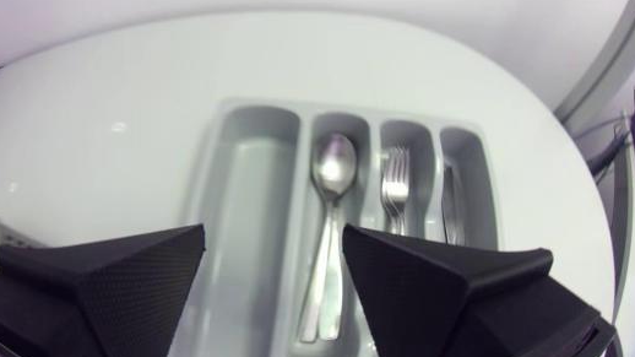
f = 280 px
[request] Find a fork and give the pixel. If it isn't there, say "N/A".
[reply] (395, 185)
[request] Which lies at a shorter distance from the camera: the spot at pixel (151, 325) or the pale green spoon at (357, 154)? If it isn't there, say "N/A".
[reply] N/A
